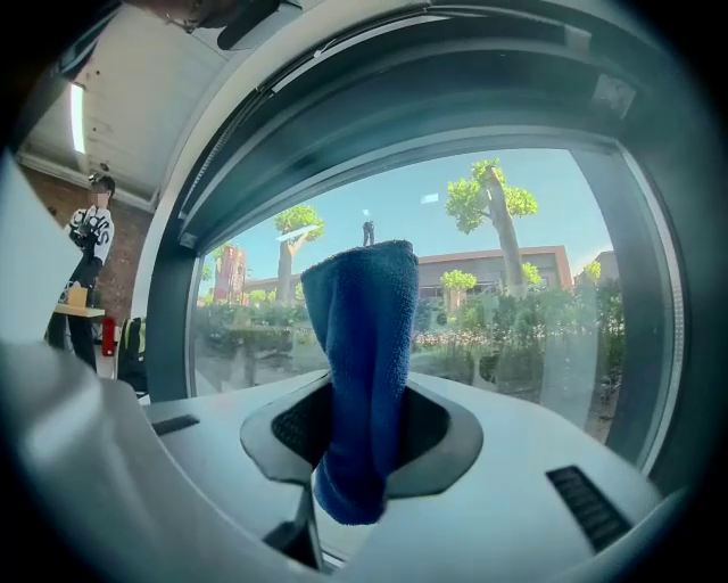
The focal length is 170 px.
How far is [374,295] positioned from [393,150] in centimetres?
16.6

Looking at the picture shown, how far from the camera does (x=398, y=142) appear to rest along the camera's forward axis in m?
0.14

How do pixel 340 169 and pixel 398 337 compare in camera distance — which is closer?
pixel 398 337

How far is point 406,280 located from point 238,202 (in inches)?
11.71

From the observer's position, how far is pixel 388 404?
0.07 metres

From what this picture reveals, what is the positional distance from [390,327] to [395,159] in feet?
0.60

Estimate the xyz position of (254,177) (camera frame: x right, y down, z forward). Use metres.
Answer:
(-0.147, -0.149, 0.181)

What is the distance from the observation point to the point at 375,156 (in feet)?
0.52

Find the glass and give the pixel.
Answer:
(522, 285)

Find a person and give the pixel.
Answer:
[88,233]

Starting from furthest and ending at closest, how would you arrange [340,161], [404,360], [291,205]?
[291,205] > [340,161] > [404,360]

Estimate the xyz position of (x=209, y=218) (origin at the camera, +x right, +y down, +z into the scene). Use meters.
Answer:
(-0.298, -0.137, 0.250)

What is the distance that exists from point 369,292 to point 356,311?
0.01 metres

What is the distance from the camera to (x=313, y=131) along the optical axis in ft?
0.44

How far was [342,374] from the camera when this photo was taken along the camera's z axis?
7.6cm

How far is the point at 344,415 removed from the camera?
0.07m

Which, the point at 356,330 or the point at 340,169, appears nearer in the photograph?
the point at 356,330

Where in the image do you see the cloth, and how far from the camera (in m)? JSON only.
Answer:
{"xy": [362, 341], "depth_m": 0.076}

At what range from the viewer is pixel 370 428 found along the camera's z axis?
0.227 feet

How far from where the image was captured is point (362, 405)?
7.1cm
